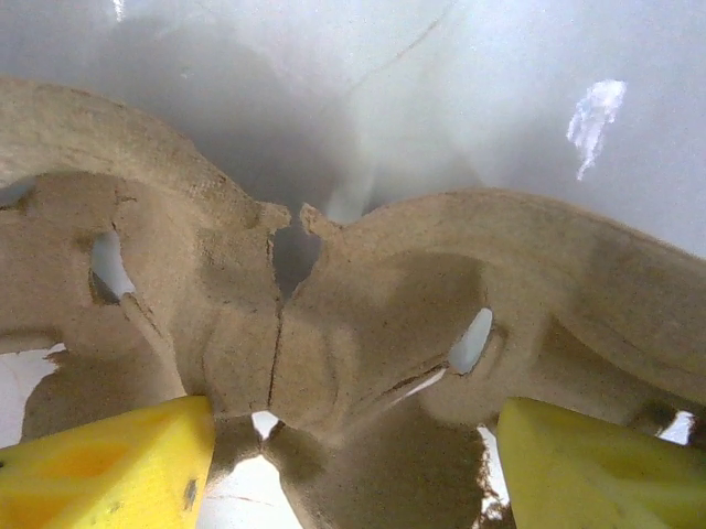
gripper aim correction toward the brown cup tray at (353, 331) (millimeters; count left and down as positive)	+1, -22
